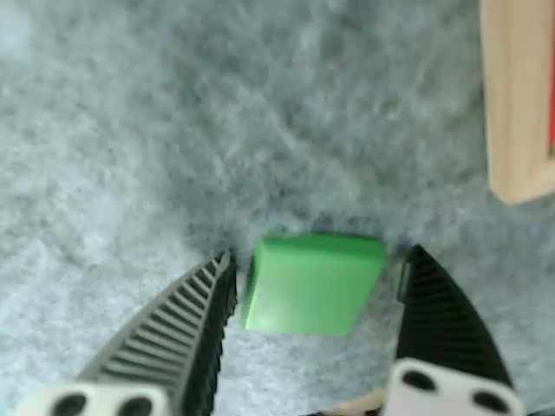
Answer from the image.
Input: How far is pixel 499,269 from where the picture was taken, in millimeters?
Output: roughly 128 mm
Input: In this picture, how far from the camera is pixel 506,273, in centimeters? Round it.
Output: roughly 13 cm
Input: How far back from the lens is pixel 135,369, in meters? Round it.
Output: roughly 0.08 m
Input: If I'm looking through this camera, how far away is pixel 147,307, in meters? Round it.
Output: roughly 0.10 m
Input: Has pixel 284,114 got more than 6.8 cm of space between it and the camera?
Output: yep
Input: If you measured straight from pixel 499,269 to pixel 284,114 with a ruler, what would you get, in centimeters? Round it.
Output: roughly 9 cm
